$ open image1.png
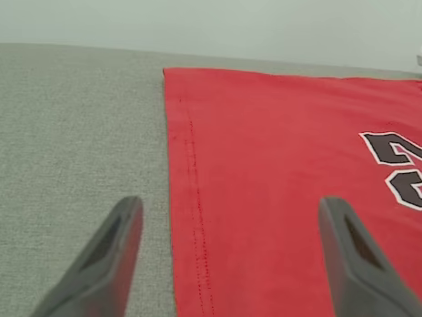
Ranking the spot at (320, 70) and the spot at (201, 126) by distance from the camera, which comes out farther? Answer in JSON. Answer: {"result": "spot at (320, 70)"}
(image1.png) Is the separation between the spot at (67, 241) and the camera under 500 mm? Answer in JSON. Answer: {"result": true}
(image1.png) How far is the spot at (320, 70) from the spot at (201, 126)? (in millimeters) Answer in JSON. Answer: {"result_mm": 189}
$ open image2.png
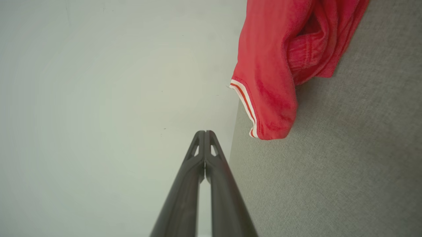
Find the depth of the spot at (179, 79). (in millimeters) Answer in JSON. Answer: {"result_mm": 550}
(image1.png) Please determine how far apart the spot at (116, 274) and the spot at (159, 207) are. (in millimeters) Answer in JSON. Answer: {"result_mm": 172}
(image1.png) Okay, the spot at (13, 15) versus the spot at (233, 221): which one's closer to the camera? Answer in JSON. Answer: {"result": "spot at (233, 221)"}
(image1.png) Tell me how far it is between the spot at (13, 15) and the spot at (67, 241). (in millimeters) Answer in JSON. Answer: {"result_mm": 452}
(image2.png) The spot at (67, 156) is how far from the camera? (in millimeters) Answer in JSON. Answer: {"result_mm": 671}
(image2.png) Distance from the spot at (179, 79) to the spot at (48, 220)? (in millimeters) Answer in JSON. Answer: {"result_mm": 851}
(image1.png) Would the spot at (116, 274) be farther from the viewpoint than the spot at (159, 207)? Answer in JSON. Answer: {"result": false}
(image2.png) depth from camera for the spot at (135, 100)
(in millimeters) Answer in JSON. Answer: {"result_mm": 575}
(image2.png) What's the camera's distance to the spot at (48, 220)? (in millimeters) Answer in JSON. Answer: {"result_mm": 666}
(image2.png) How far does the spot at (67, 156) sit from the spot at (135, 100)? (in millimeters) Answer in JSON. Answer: {"result_mm": 420}
